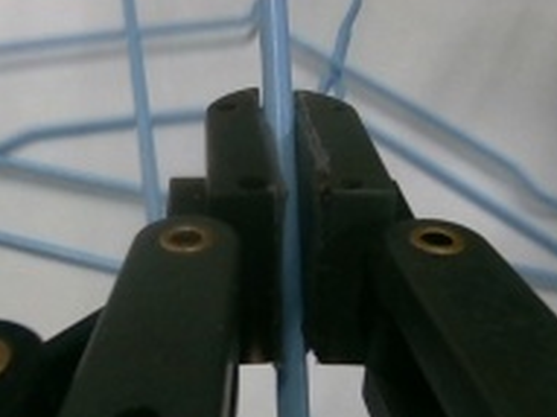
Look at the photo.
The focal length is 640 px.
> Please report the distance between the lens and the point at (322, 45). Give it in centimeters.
31.1 cm or so.
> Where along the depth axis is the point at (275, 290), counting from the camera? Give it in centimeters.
Depth: 9.2 cm.
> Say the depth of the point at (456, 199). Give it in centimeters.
The camera is 27.9 cm from the point at (456, 199).
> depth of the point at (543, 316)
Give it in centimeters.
Roughly 6.9 cm from the viewpoint.
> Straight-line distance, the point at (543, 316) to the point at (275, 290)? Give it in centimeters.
My estimate is 3.7 cm.
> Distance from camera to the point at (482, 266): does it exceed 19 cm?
no
